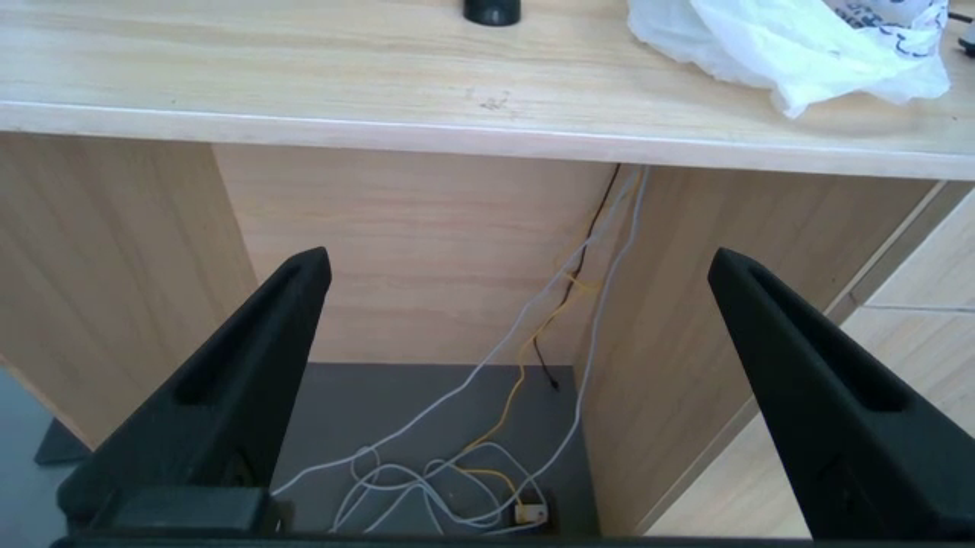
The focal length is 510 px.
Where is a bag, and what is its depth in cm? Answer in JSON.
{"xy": [820, 50], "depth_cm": 33.4}
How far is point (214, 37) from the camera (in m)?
0.372
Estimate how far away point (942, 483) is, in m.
0.071
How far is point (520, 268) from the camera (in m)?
1.079
